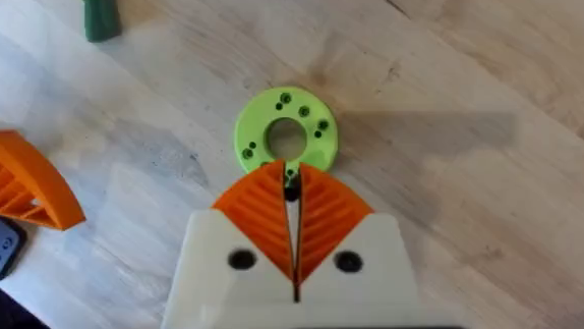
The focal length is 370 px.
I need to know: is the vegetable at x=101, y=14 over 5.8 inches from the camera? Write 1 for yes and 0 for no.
1
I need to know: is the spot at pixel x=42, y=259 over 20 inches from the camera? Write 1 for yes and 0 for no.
0
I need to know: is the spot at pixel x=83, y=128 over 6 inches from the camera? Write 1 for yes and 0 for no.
1
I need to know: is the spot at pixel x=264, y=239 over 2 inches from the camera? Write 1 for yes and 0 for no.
1
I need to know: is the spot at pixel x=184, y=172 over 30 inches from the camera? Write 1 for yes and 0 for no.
0
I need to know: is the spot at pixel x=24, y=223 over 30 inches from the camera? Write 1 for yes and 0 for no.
0
